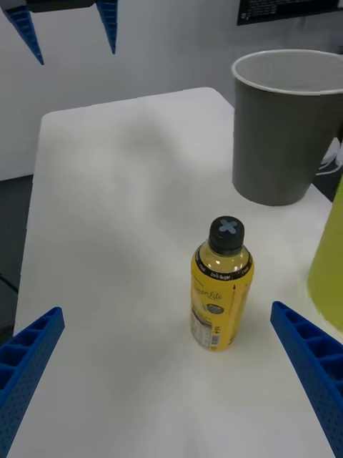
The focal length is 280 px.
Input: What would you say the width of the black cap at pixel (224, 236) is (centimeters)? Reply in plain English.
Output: In reality, the black cap at pixel (224, 236) is 3.0 centimeters wide.
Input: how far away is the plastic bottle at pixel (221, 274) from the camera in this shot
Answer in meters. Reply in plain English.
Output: The plastic bottle at pixel (221, 274) sits 0.261 meters from the camera.
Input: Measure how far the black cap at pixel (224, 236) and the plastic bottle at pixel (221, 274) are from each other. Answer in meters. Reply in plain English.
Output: The 3D distance between the black cap at pixel (224, 236) and the plastic bottle at pixel (221, 274) comes to 0.041 meters.
